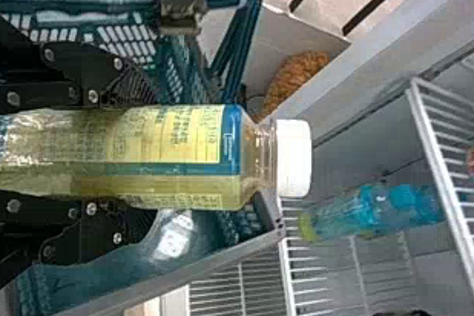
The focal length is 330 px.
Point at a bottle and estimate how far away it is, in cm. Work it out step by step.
Location: (158, 155)
Opposite edges: (148, 106), (148, 207)
Size in pixels = 207 - 106 = 101 px
Actual size ≈ 5.0 cm
Distance = focal length × actual size / size in pixels = 330 × 5.0 / 101 = 16.3 cm
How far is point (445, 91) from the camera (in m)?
0.44
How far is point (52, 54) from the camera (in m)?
0.12
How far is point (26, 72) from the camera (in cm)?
11.9
